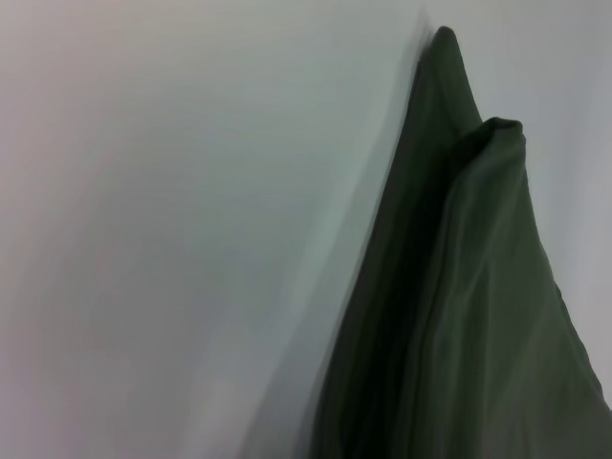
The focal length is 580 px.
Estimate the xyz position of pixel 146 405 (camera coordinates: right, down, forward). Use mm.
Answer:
(-34, 39, 131)

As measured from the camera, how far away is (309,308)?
0.179 metres

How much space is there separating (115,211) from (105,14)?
0.041 meters

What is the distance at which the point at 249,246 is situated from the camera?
157mm

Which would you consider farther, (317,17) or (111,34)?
(317,17)

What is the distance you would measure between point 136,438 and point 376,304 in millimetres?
104

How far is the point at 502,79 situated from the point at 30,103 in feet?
0.862

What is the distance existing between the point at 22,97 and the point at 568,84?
40.3cm

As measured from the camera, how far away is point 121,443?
12.5cm

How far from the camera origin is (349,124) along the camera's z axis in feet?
0.644

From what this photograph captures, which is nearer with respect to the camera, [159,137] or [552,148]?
[159,137]

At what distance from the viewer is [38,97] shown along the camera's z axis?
11.0 centimetres

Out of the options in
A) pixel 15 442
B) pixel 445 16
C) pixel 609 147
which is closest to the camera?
pixel 15 442

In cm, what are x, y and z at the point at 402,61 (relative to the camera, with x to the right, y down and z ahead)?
(3.9, -6.6, 22.5)

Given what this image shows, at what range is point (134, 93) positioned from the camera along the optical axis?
0.127 meters

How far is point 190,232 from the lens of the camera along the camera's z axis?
14.0cm

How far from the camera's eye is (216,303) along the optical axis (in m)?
0.147

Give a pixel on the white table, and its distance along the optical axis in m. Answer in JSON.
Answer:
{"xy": [173, 240], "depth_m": 0.136}
